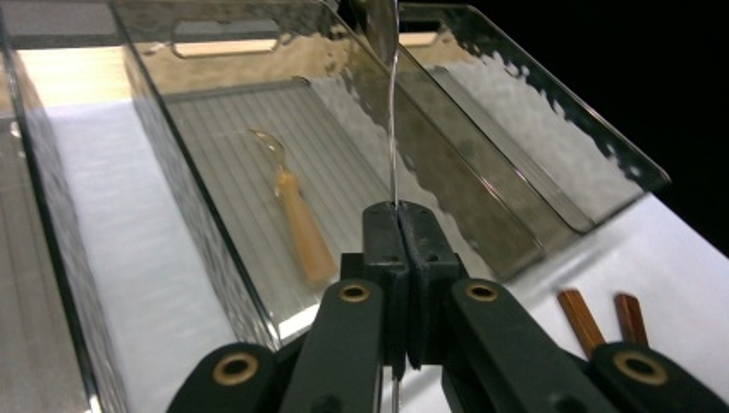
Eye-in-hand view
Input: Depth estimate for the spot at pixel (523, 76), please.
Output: 14.9 in
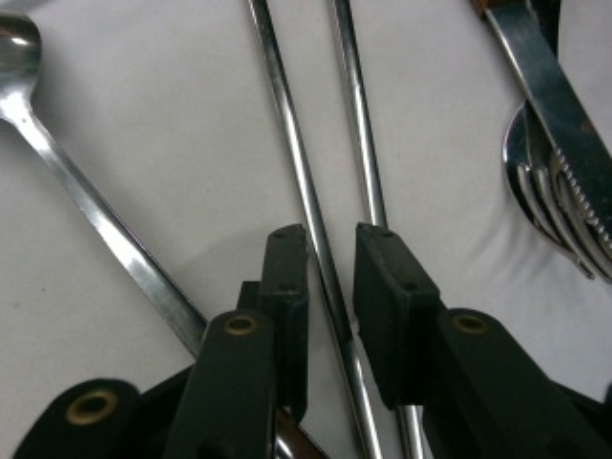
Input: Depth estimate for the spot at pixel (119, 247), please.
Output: 3.8 in
